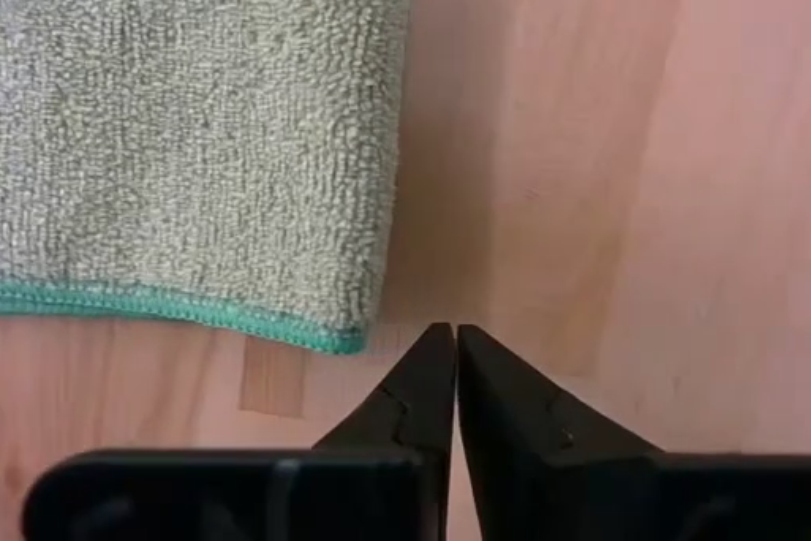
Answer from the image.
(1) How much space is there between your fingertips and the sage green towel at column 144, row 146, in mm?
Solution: 84 millimeters
